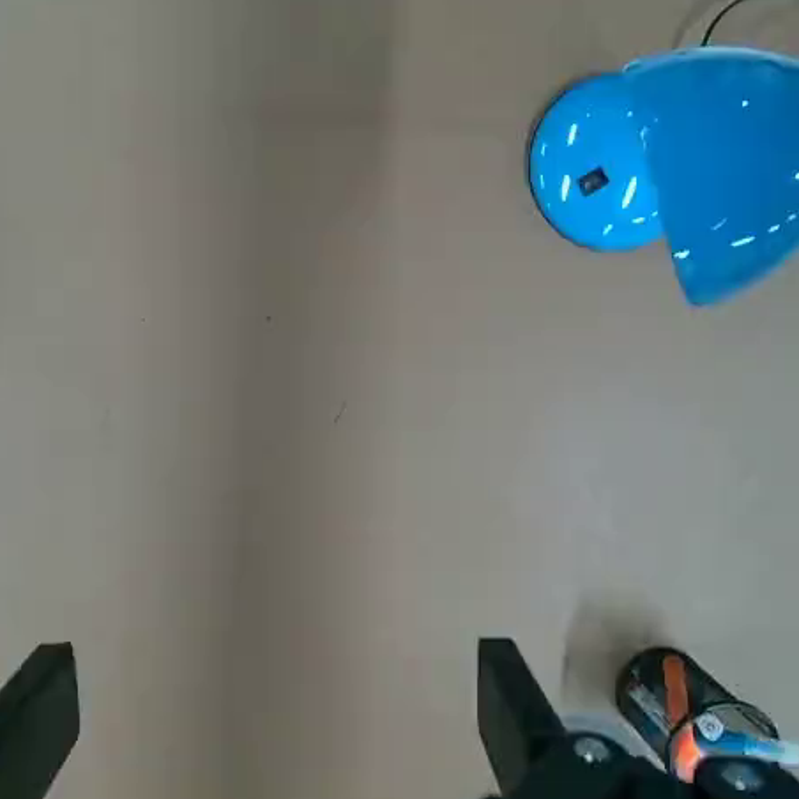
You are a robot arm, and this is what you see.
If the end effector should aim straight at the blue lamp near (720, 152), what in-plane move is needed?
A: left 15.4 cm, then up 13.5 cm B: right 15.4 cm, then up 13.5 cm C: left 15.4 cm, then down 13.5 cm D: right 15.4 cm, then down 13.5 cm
B
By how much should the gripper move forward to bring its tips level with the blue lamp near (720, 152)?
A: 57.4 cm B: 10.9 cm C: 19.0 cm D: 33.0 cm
B
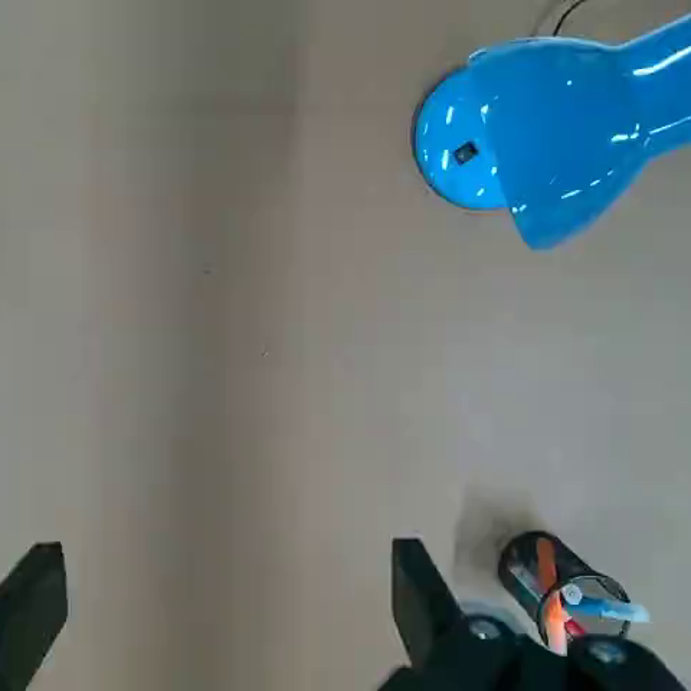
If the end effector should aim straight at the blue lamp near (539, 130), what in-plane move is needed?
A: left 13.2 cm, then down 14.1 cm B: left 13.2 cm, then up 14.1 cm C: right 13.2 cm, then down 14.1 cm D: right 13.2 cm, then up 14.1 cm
D
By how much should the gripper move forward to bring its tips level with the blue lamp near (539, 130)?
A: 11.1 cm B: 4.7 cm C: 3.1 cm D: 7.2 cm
A
